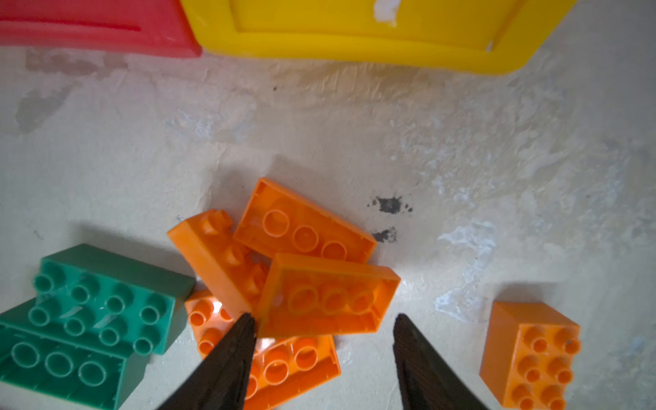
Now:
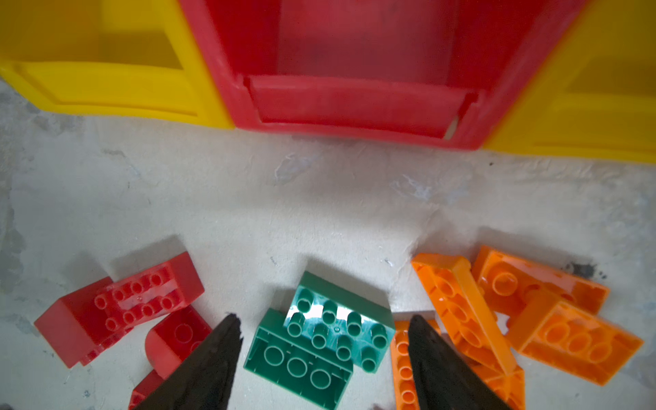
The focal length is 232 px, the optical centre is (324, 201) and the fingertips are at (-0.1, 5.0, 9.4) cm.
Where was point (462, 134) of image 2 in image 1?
[155, 24]
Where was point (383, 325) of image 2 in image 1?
[162, 294]
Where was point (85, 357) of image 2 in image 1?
out of view
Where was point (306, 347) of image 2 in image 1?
[61, 337]
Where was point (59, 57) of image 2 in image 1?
out of view
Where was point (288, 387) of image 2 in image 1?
[50, 392]
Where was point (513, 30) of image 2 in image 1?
out of view
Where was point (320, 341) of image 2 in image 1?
[76, 326]
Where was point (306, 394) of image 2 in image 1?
[77, 396]
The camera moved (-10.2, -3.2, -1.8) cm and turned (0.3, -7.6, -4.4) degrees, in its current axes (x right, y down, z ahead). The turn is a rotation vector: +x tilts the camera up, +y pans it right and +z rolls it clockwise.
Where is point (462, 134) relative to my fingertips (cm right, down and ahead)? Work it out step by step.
Same point in image 1: (155, 24)
Lens distortion: small
Without the rotation = (155, 24) rotated by (-0.3, 7.6, 4.4) degrees = (211, 29)
Disparity in x = 211 - 462 = -251 px
Pixels from centre = 211 - 324 = -113 px
Depth = (focal length · move right - pixels from centre · move ahead) / disparity = (232 · (-10.2) - (-113) · (-1.8)) / (-251) = (-2366.4 - 203.4) / (-251) = -2569.8 / (-251) = 10.2 cm
Right of the camera = (x - centre x) · depth / focal length = (462 - 324) · 10.2 / 232 = 6.1 cm
Down from the camera = (y - centre y) · depth / focal length = (134 - 201) · 10.2 / 232 = -2.9 cm
Offset = (right, down, depth) - fingertips = (6.1, -2.9, 10.2) - (-0.1, 5.0, 9.4) = (6.2, -7.9, 0.8) cm
Is that point where the fingertips would close? no
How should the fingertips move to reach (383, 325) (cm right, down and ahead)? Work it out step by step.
Same point in image 1: (162, 294)
Lens distortion: small
Without the rotation = (162, 294) rotated by (-0.3, 7.6, 4.4) degrees = (198, 277)
Disparity in x = 198 - 383 = -185 px
Pixels from centre = 198 - 324 = -126 px
Depth = (focal length · move right - pixels from centre · move ahead) / disparity = (232 · (-10.2) - (-126) · (-1.8)) / (-185) = (-2366.4 - 226.8) / (-185) = -2593.2 / (-185) = 14.0 cm
Right of the camera ≈ 3.6 cm
Down from the camera ≈ 7.0 cm
Offset = (right, down, depth) - fingertips = (3.6, 7.0, 14.0) - (-0.1, 5.0, 9.4) = (3.7, 2.0, 4.6) cm
Is that point where the fingertips would close? no
